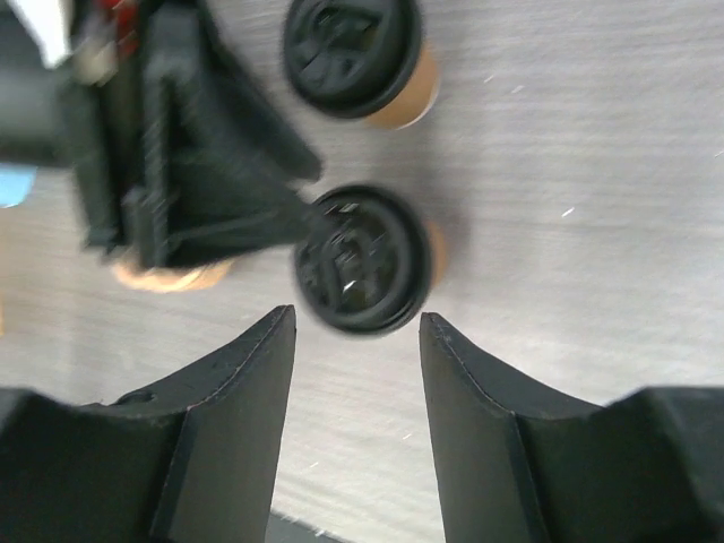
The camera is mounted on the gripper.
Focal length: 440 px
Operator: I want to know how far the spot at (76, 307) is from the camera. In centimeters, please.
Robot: 50.9
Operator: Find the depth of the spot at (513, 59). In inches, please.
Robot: 11.9
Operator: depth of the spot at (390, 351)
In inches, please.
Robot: 13.8
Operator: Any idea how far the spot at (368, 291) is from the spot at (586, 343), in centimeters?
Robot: 15.8
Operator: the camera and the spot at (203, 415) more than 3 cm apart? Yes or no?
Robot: yes
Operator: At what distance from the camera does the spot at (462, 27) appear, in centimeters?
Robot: 31.4
